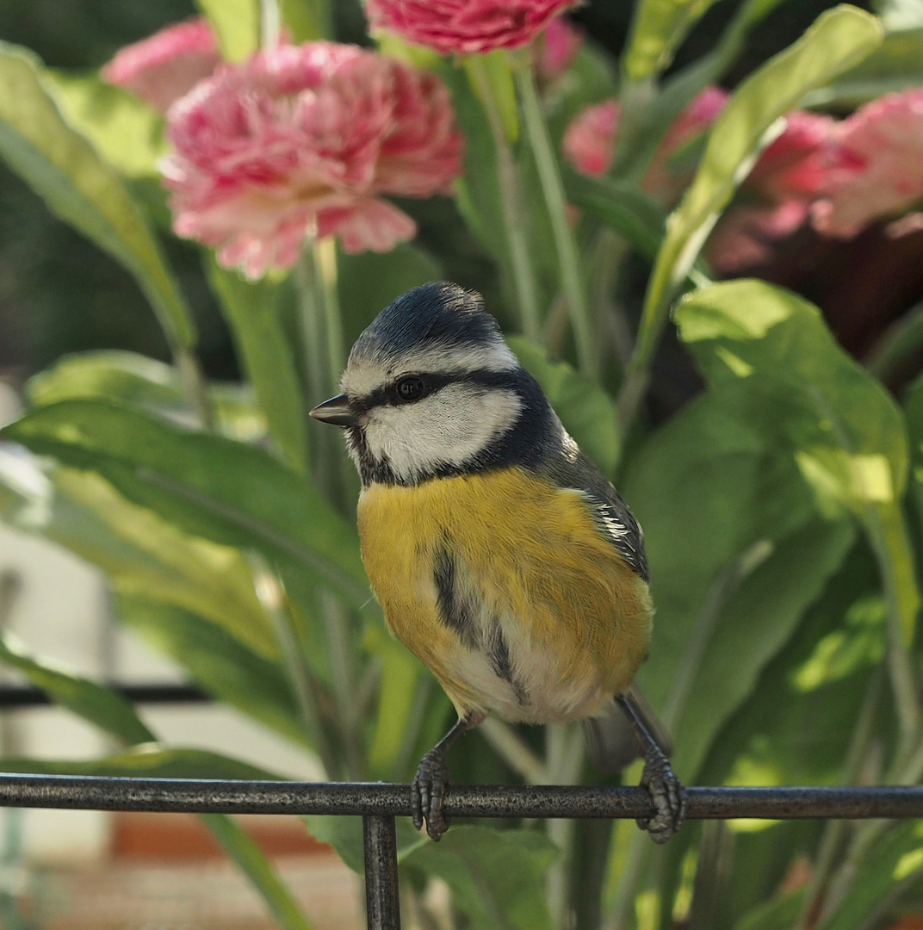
range the bird at (495, 542) to point (123, 234) = 9.9cm.
range to the bird = 23.4cm.
distance to point (684, 674) minus distance to point (538, 505) = 5.1cm.
point (538, 505) distance from point (111, 119) = 15.0cm.
